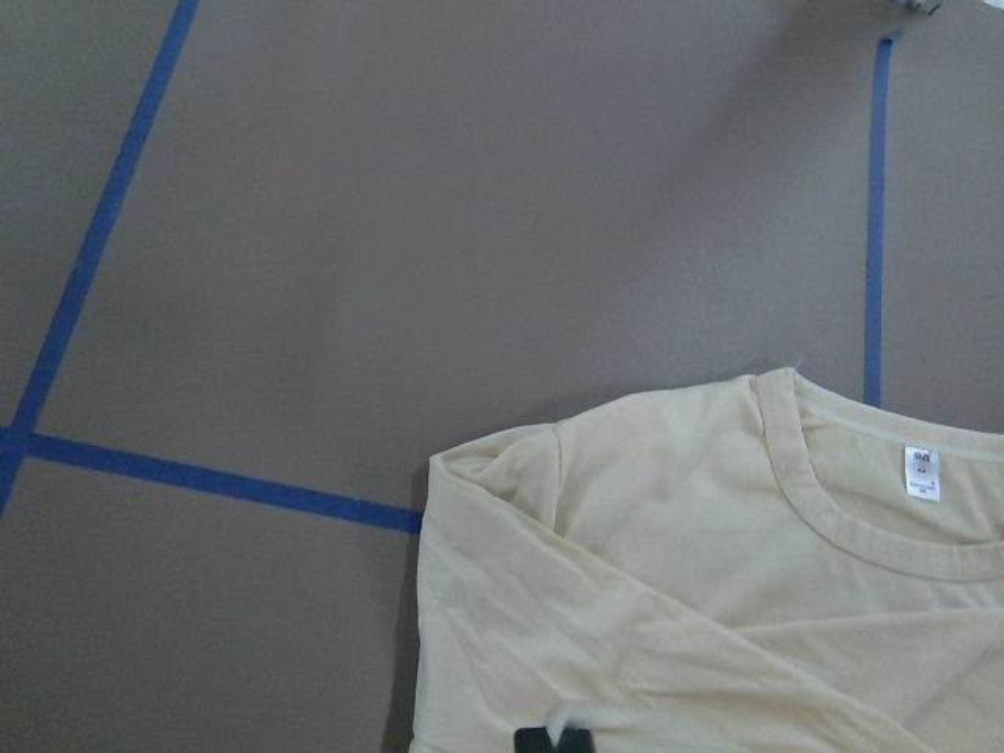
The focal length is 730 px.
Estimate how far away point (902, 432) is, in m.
0.383
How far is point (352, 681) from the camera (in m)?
0.308
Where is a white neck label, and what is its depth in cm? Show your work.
Pixel: (921, 461)
Endpoints: (922, 447), (922, 498)
Span in the image = 498 - 447 = 51 px
Actual span: about 2.6 cm
Distance = focal length * actual span / span in the image = 730 * 2.6 / 51 = 37.2 cm
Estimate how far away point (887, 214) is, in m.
0.424
